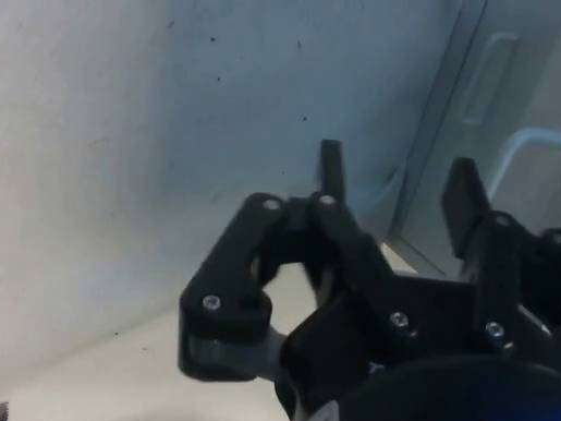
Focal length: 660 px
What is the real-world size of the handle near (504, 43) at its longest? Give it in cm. 7.1
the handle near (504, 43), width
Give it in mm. 21
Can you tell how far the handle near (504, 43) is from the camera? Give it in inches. 18.5
